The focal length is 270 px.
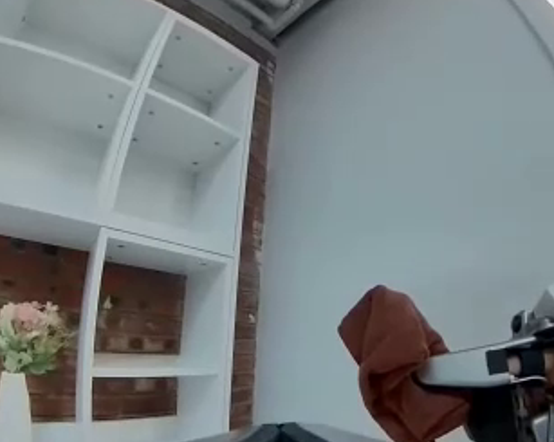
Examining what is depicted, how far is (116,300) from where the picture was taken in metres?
0.680

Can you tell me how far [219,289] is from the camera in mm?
601

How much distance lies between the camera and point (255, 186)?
117.3cm

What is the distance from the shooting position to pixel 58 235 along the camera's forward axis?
49.5 centimetres

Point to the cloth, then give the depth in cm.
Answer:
(394, 368), 19.1 cm

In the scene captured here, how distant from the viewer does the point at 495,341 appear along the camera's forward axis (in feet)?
1.424

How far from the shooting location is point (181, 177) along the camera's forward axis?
2.803ft

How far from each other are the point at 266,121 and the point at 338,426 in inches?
50.95

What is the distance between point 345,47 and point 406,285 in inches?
40.55

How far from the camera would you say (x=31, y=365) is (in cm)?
37.7

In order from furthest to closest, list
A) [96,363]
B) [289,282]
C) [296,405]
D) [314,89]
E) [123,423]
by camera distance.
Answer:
1. [314,89]
2. [289,282]
3. [296,405]
4. [123,423]
5. [96,363]

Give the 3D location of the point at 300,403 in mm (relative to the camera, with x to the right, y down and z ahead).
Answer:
(76, 564, 721)

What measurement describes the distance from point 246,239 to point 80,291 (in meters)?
0.612

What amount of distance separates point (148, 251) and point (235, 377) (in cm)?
60.4

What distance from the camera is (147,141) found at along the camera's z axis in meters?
0.734

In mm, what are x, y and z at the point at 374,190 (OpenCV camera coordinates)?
(285, -97, 797)

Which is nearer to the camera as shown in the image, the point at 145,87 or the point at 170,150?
the point at 145,87

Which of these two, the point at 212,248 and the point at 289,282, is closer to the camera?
the point at 212,248
